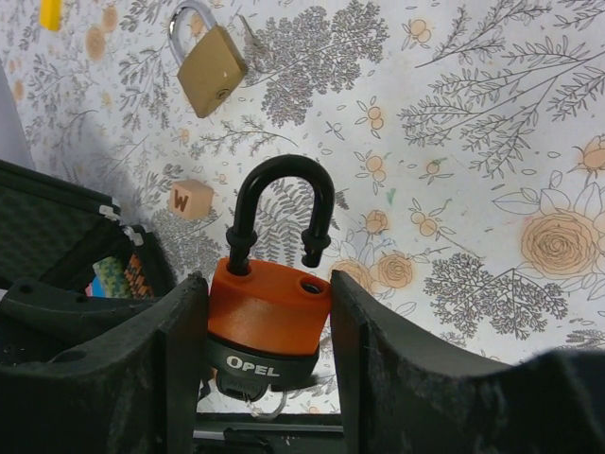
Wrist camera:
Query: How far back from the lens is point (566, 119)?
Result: 9.7 in
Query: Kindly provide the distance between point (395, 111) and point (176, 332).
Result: 9.8 in
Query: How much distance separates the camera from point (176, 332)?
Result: 3.7 in
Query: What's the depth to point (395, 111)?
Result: 11.7 in
